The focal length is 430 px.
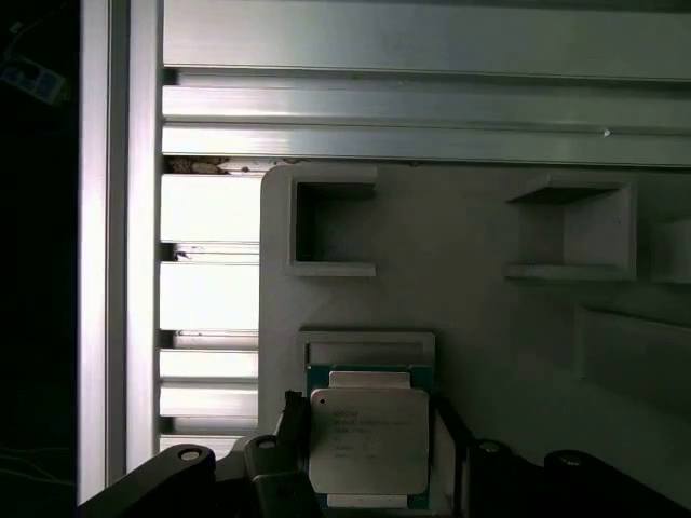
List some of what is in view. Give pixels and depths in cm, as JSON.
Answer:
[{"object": "cpu", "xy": [369, 437], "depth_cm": 14.8}, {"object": "ribbed aluminium table", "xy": [432, 108], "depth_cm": 19.5}, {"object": "grey fixture", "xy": [486, 325], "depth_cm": 18.9}]

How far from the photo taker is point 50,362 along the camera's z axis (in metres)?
1.023

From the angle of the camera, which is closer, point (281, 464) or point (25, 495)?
point (281, 464)

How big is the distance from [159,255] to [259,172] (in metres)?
0.060

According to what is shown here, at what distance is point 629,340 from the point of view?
0.158 m

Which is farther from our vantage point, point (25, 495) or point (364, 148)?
point (25, 495)

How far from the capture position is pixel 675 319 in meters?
0.193

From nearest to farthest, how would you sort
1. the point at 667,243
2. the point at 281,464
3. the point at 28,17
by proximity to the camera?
the point at 281,464, the point at 667,243, the point at 28,17

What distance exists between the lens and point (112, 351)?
7.65 inches

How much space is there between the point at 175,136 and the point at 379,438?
0.156 m

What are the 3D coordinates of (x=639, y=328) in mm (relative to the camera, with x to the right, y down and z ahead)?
(107, 22, 153)

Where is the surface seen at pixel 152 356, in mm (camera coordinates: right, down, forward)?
(-87, 41, 195)

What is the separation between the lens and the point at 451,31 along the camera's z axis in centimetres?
19.4

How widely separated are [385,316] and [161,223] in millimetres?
110

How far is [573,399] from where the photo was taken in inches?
7.51

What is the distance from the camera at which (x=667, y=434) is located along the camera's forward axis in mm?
192

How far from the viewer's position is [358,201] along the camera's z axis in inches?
7.43

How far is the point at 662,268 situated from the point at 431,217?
0.104 m
